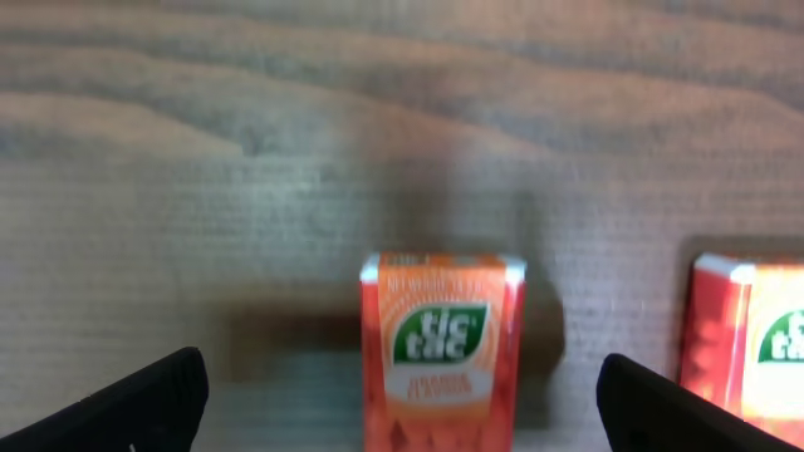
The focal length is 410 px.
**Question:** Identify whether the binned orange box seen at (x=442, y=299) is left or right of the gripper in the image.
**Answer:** right

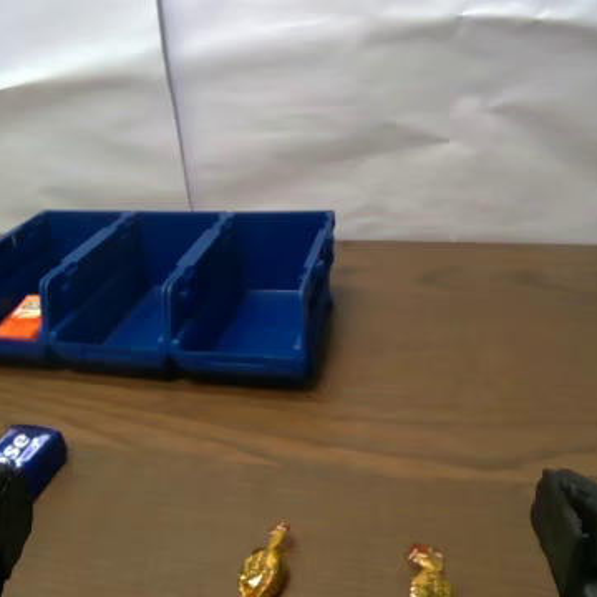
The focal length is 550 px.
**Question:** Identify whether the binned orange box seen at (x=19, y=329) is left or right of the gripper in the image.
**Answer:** left

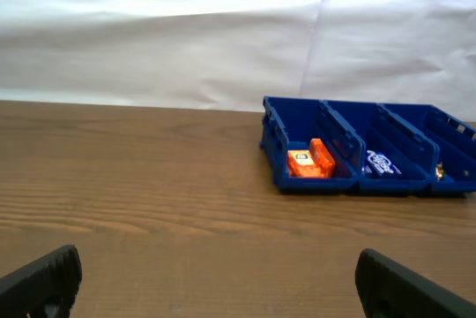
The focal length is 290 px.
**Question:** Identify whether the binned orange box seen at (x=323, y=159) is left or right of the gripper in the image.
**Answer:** right

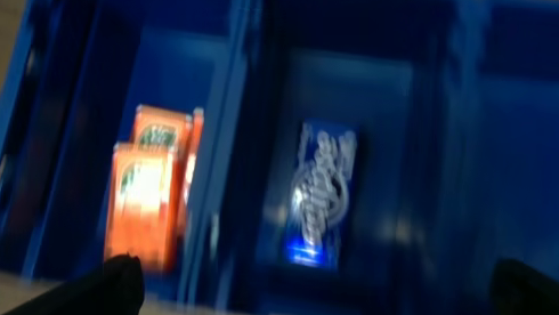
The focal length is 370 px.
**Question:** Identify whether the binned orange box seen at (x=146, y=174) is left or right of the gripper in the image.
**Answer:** left

